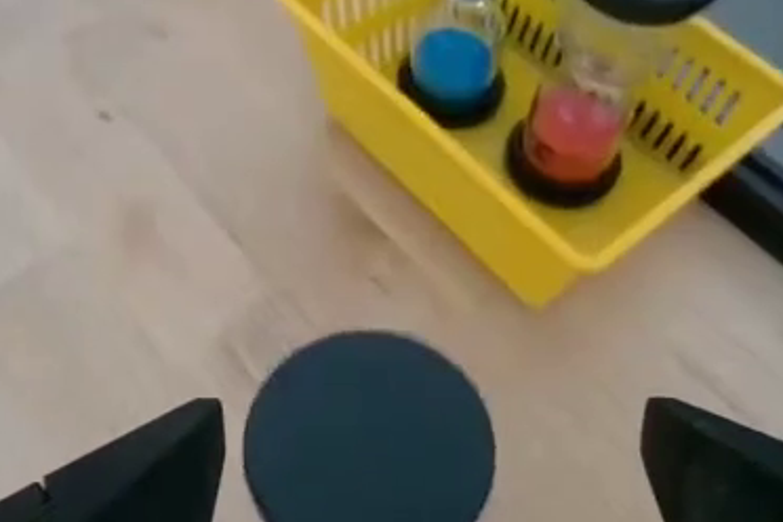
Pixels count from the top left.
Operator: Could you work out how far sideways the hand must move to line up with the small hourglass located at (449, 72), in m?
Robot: About 0.022 metres right, I think.
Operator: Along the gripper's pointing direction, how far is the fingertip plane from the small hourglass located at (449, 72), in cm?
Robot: Around 18.9 centimetres forward.
